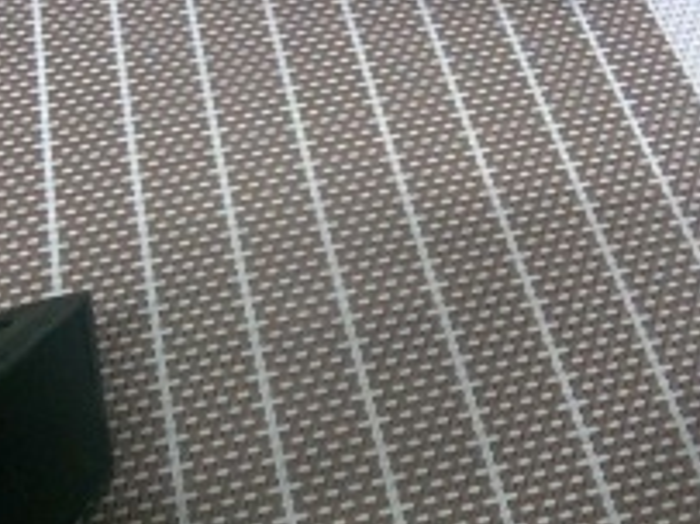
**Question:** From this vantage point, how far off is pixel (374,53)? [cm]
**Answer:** 12.6 cm

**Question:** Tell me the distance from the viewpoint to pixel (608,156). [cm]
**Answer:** 11.4 cm

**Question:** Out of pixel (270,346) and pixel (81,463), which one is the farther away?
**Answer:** Pixel (270,346)

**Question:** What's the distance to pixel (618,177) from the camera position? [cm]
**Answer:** 11.2 cm

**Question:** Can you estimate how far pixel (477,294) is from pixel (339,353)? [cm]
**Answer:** 2.1 cm

